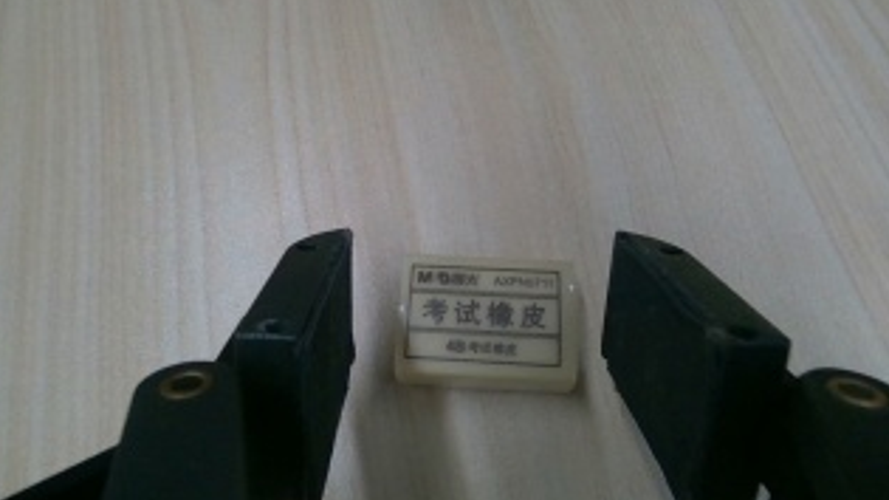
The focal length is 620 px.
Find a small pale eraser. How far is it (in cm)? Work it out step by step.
Location: (489, 309)
Endpoints: (403, 319), (581, 328)
Span in pixels = sqrt((581 - 403)^2 + (328 - 319)^2) = 178 px
Actual span: about 3.1 cm
Depth = focal length * actual span / span in pixels = 620 * 3.1 / 178 = 10.8 cm
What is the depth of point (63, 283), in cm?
13.1
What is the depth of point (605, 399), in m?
0.12
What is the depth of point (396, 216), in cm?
13.2
